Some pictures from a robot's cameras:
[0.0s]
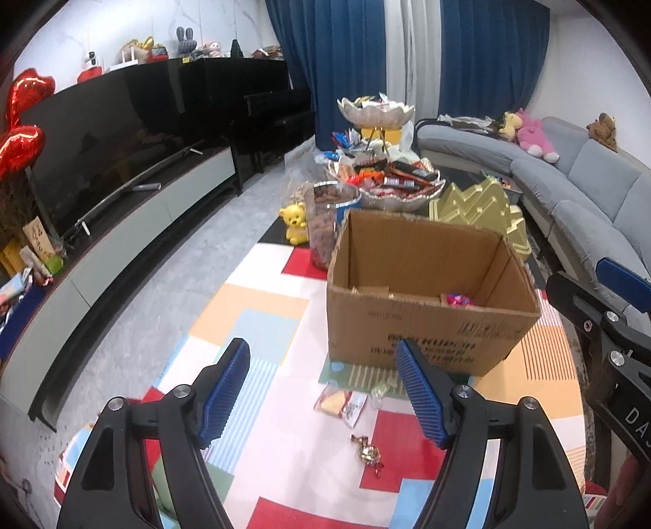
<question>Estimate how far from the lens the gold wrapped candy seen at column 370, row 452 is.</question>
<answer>approximately 0.225 meters</answer>
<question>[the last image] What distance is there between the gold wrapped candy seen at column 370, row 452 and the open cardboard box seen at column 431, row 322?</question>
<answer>approximately 0.160 meters</answer>
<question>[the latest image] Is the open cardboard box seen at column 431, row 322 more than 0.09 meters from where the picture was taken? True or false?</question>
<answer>true</answer>
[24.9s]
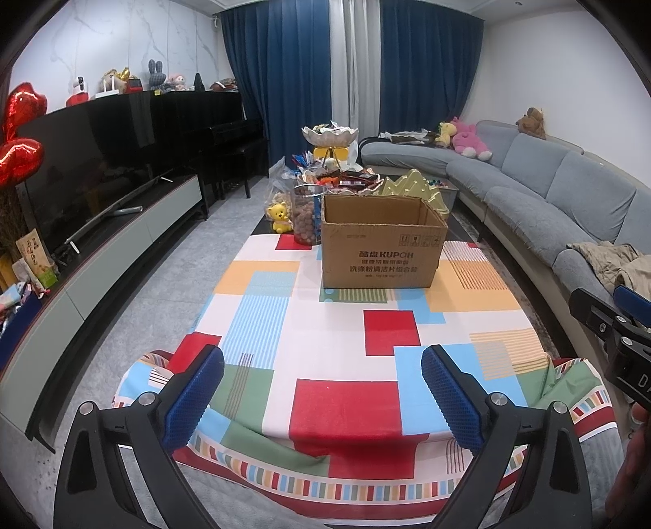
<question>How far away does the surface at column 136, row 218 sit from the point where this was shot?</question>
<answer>approximately 1.048 meters</answer>
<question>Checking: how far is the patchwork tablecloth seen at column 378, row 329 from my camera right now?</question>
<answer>approximately 0.425 meters</answer>
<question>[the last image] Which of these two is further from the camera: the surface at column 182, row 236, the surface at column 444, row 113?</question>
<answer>the surface at column 444, row 113</answer>
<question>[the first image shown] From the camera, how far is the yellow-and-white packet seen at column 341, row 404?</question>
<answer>approximately 0.277 meters</answer>
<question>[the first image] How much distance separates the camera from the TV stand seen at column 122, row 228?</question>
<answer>approximately 0.850 meters</answer>
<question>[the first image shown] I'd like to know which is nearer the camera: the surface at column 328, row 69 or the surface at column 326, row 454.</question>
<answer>the surface at column 326, row 454</answer>
